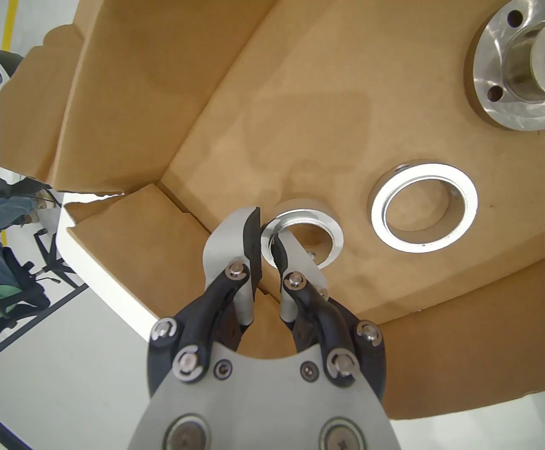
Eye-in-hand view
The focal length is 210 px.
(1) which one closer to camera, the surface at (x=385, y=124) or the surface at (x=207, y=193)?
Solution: The surface at (x=385, y=124)
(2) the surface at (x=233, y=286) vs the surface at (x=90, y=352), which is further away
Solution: The surface at (x=90, y=352)
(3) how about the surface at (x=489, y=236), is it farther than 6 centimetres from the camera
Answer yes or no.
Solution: Yes
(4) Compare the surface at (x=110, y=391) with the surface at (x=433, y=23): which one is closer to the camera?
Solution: The surface at (x=433, y=23)
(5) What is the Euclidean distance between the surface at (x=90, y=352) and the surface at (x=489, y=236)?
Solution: 66.3 centimetres
